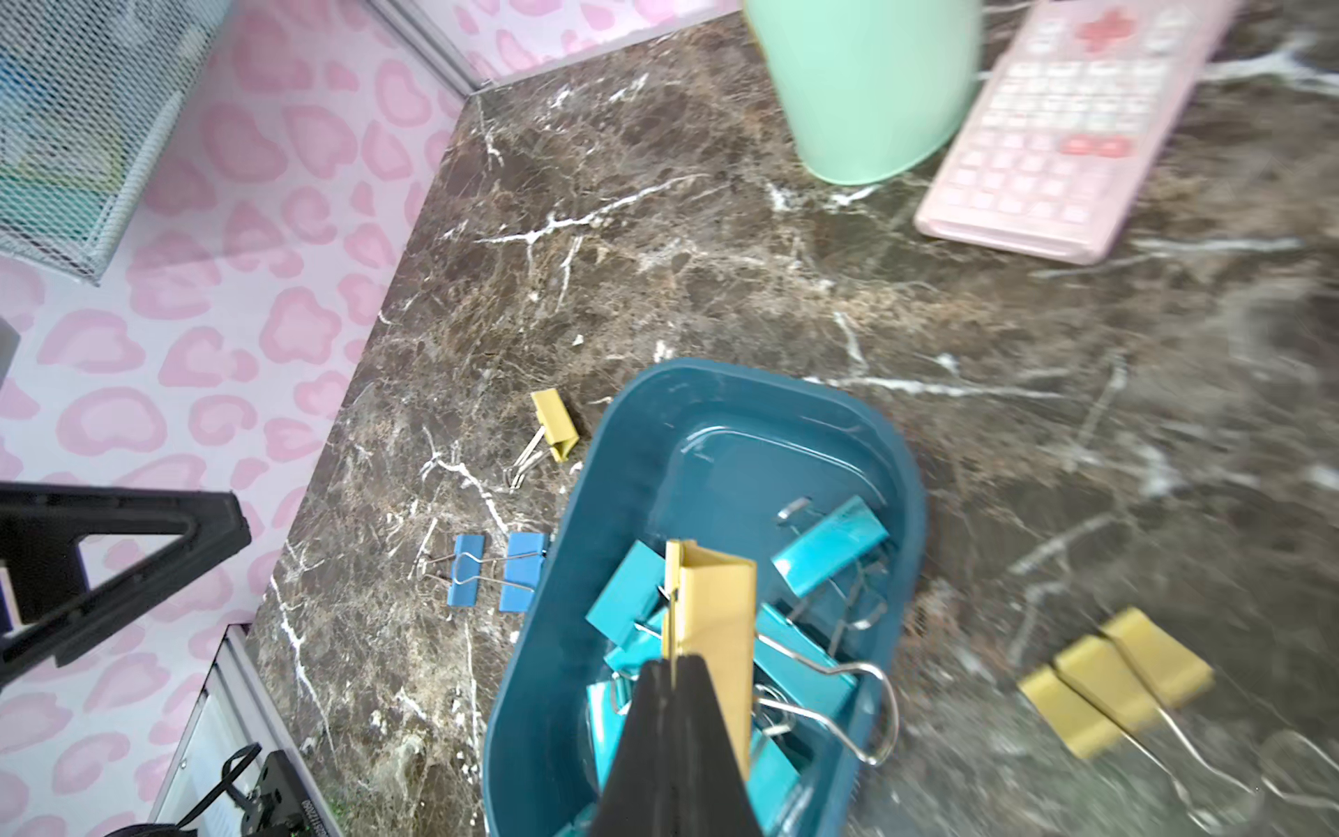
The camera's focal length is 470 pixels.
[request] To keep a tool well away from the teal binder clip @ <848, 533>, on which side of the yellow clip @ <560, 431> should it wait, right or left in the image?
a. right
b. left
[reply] b. left
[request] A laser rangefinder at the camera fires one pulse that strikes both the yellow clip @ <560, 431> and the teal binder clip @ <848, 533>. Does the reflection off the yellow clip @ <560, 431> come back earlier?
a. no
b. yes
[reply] a. no
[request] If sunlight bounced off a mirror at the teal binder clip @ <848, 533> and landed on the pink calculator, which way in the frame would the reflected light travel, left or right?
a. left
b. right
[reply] b. right
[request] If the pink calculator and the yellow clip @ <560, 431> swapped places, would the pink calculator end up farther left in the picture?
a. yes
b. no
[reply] a. yes
